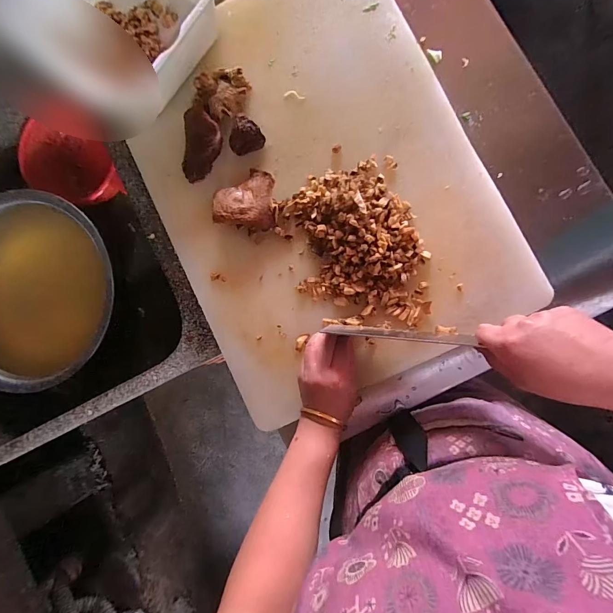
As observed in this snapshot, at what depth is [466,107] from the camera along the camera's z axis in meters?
0.433

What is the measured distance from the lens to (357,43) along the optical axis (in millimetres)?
438

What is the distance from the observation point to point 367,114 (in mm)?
438

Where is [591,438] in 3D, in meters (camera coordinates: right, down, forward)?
(1.018, 0.473, 1.212)

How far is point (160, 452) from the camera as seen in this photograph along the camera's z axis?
1.264 metres

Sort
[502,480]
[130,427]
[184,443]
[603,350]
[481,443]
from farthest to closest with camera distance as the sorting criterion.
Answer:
[184,443] → [130,427] → [481,443] → [603,350] → [502,480]

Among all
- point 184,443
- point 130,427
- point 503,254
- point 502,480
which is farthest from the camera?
point 184,443

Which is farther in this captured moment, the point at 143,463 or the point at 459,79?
the point at 143,463

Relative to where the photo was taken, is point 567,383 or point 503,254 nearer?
point 567,383

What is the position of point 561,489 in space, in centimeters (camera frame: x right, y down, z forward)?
(15.1, 10.8, 20.1)

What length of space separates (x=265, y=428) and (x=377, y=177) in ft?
1.135

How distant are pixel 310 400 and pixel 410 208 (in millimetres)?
266

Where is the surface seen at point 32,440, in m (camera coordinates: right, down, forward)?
(-0.395, 0.194, 0.495)

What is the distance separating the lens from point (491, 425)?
1.146 ft

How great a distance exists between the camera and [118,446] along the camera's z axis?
114.5cm

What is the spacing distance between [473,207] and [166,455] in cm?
132.1

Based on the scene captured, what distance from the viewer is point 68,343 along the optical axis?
30.57 inches

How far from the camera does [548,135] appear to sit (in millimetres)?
416

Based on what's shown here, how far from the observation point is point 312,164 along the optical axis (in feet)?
1.468

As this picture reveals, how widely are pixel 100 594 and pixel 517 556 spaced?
1.261 meters

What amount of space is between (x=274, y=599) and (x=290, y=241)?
36.8cm

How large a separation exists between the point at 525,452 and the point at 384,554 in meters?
0.182

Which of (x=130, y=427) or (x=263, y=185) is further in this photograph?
(x=130, y=427)
